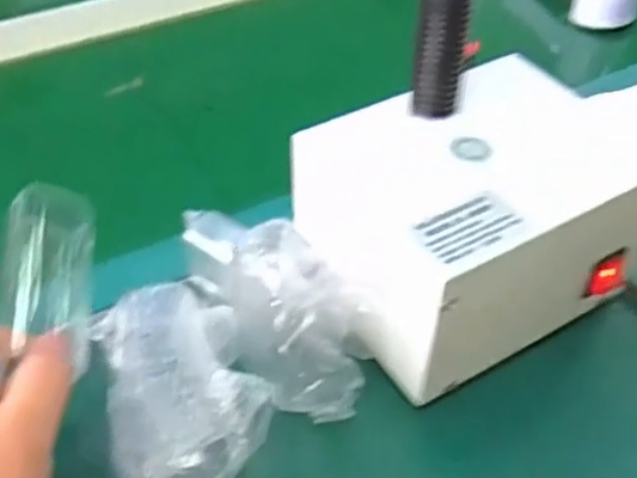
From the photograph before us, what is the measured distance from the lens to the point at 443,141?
1.294ft

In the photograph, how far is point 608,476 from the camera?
379 millimetres

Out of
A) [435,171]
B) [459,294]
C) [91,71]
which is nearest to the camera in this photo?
[459,294]

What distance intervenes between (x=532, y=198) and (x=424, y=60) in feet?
0.310

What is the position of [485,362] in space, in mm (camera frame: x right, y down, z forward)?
(93, 69, 411)

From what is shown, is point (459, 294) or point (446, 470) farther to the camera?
point (446, 470)

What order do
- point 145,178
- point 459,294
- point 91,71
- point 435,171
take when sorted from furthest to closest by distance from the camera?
point 145,178
point 91,71
point 435,171
point 459,294

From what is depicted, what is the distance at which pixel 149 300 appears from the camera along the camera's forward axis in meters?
0.425

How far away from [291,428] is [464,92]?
0.698ft

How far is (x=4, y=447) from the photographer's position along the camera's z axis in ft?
0.940

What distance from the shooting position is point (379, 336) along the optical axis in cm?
39.6

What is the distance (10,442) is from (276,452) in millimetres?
136

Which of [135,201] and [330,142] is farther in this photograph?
[135,201]

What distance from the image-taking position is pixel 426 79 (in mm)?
401

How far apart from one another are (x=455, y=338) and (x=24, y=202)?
234 millimetres

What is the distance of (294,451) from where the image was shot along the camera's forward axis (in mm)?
379

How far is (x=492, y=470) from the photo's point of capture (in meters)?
0.387

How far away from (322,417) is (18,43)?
58.3cm

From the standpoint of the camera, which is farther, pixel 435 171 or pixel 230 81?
pixel 230 81

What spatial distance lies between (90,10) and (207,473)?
22.99 inches

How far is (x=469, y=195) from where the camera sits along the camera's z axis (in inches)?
14.43

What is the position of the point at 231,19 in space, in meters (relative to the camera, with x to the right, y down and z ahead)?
(-0.084, -0.211, 0.708)

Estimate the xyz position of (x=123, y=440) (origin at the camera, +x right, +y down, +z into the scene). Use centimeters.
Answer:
(-9.4, 9.7, 35.6)
